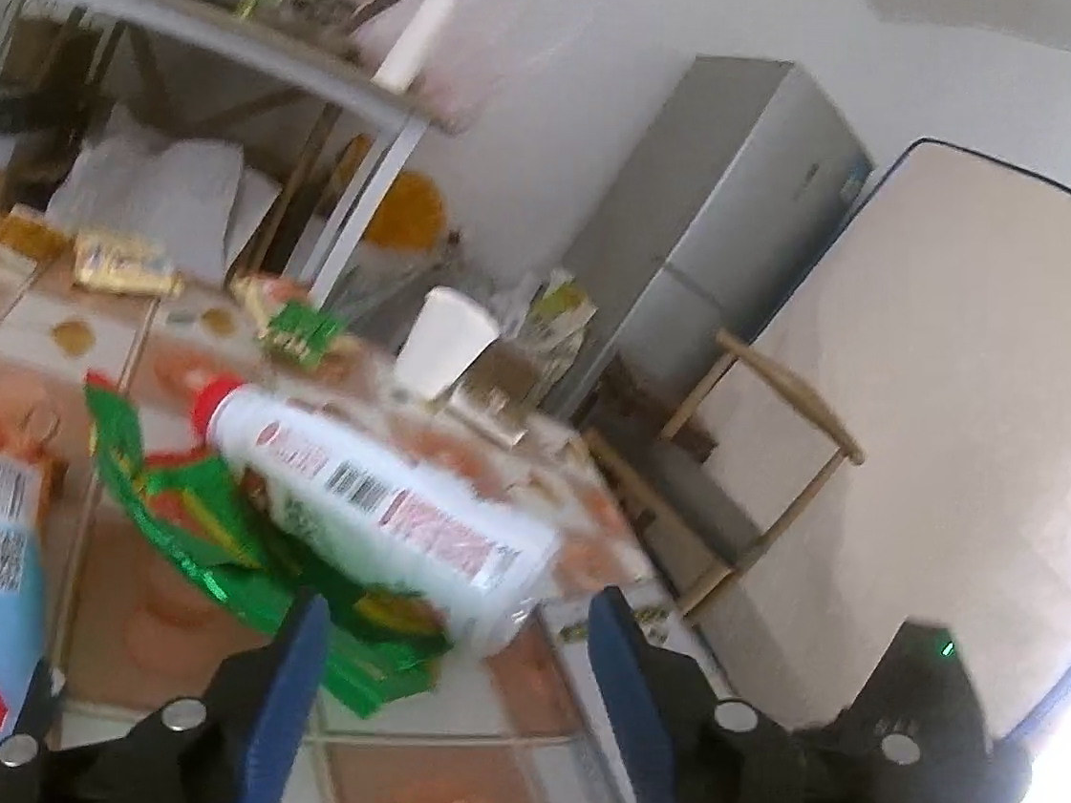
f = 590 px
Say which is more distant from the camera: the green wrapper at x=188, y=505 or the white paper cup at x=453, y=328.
The white paper cup.
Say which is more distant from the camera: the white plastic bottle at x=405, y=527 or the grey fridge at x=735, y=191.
The grey fridge.
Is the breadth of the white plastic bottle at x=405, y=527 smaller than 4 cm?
No.
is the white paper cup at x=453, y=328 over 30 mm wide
Yes.
